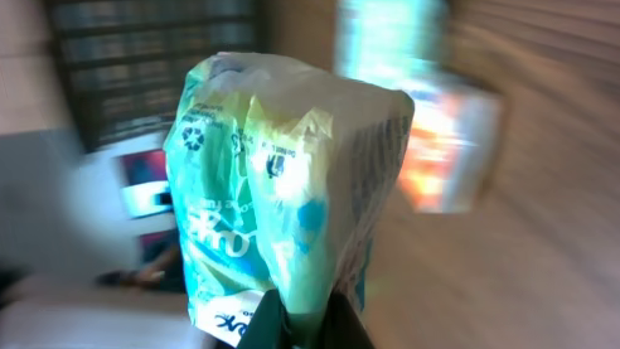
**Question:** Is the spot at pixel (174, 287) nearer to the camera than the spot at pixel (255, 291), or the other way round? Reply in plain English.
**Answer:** Of the spot at pixel (174, 287) and the spot at pixel (255, 291), the one nearer the lens is the spot at pixel (255, 291).

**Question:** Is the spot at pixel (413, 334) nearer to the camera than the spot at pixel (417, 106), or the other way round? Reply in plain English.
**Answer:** Of the spot at pixel (413, 334) and the spot at pixel (417, 106), the one nearer the lens is the spot at pixel (417, 106).

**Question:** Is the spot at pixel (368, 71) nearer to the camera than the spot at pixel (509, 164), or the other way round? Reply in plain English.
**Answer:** Of the spot at pixel (368, 71) and the spot at pixel (509, 164), the one nearer the lens is the spot at pixel (509, 164).

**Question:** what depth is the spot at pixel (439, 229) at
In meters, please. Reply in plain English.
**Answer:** The spot at pixel (439, 229) sits 0.277 metres from the camera.

